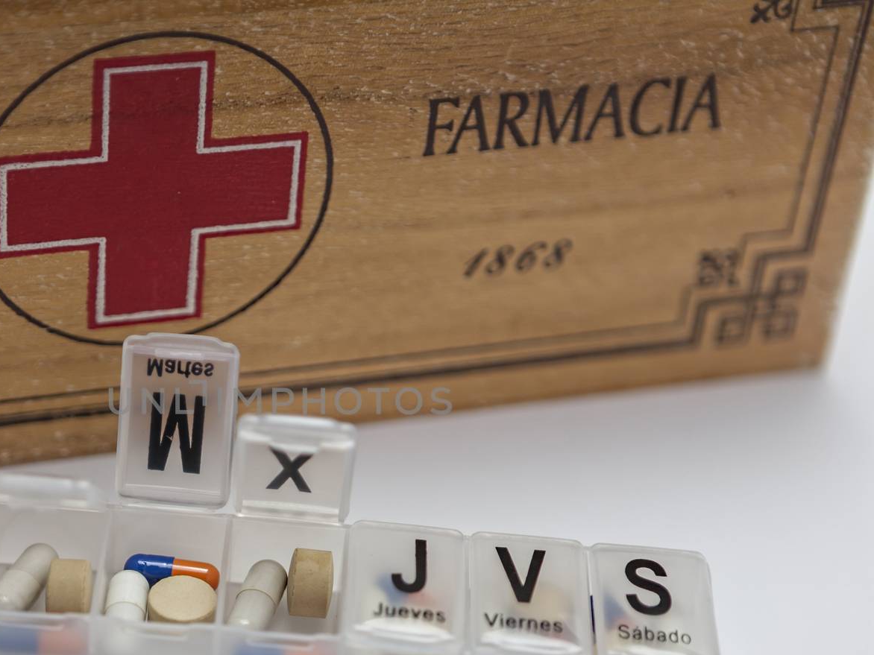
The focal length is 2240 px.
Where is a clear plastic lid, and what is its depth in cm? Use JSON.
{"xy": [176, 419], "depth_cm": 40.1}
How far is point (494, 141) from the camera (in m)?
0.416
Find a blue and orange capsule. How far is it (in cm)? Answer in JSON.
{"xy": [171, 568], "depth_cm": 39.9}
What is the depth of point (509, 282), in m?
0.435
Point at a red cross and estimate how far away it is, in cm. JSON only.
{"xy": [145, 191], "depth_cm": 40.4}
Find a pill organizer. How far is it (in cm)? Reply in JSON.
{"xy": [277, 513], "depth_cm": 40.1}
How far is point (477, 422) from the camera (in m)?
0.447
